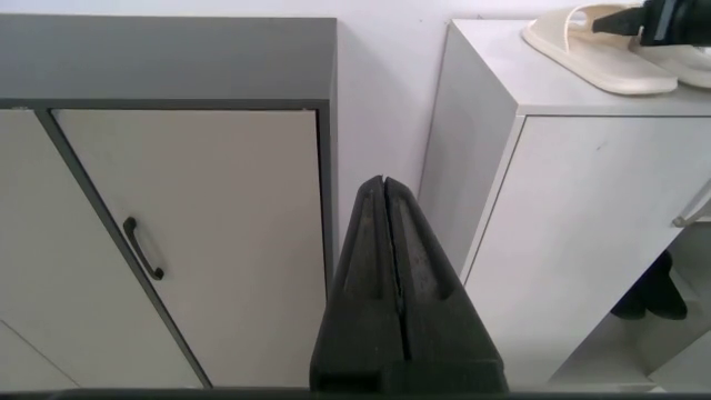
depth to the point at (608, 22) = 0.423 m.
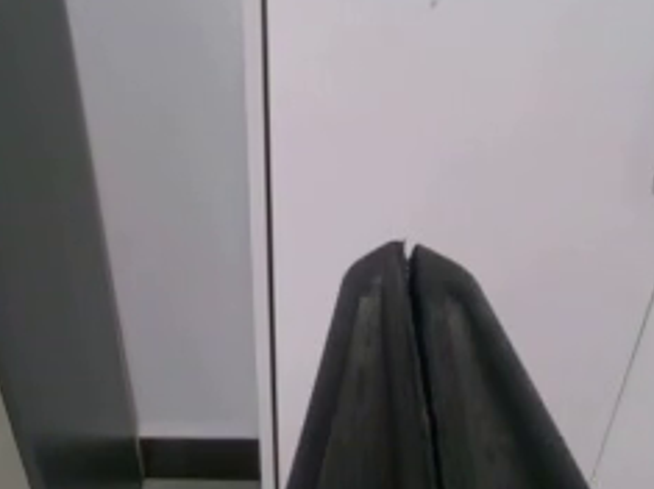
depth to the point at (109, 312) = 1.031 m.
